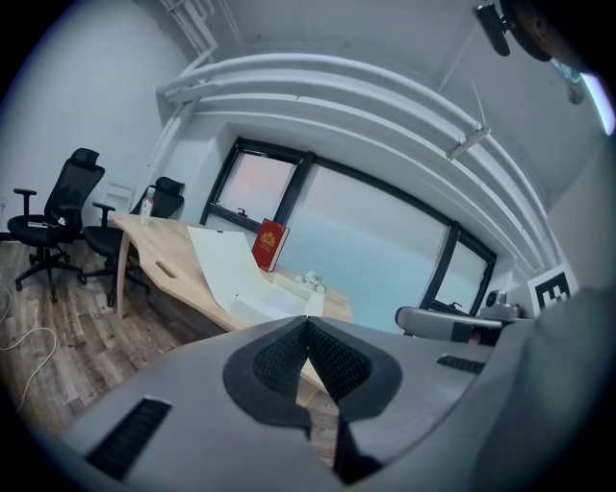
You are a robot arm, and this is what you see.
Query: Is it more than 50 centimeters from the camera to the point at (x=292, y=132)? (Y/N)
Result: Y
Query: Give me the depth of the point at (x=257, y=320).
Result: 33.2 centimeters
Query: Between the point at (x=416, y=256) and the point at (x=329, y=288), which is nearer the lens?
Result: the point at (x=329, y=288)
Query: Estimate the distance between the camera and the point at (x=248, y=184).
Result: 143.9 centimeters
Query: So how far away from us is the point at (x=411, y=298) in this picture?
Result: 126.8 centimeters
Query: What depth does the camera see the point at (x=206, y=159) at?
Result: 115.9 centimeters
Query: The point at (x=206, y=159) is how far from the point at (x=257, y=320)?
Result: 159.7 centimeters
